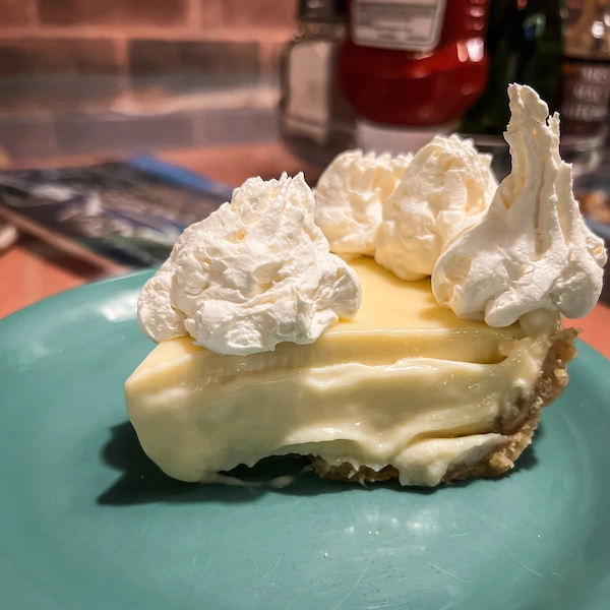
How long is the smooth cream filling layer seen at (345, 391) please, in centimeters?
10.2
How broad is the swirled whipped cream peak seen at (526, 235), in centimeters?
3.6
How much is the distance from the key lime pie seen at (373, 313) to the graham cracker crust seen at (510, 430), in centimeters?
4.6
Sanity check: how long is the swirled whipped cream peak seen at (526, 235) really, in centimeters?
5.4
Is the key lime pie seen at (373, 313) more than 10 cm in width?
No
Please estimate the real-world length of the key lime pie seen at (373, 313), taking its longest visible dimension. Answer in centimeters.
12.2
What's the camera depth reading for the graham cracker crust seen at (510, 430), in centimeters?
25.5
